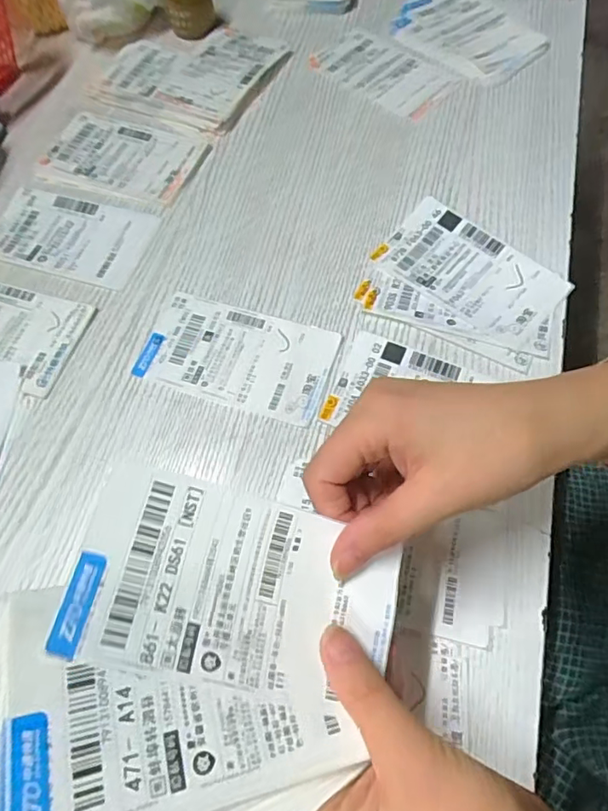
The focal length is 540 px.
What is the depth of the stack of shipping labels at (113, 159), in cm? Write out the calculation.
Endpoints: (51, 145), (194, 175)
True size ≈ 12.5 cm
Size in the image = √((194 − 51)² + (175 − 145)²) = 146 px
Distance from the camera = focal length × true size ÷ size in the image = 540 × 12.5 ÷ 146 = 46.2 cm
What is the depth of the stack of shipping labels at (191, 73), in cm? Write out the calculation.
Endpoints: (91, 94), (291, 52)
True size ≈ 19.1 cm
Size in the image = √((291 − 91)² + (94 − 52)²) = 204 px
Distance from the camera = focal length × true size ÷ size in the image = 540 × 19.1 ÷ 204 = 50.6 cm
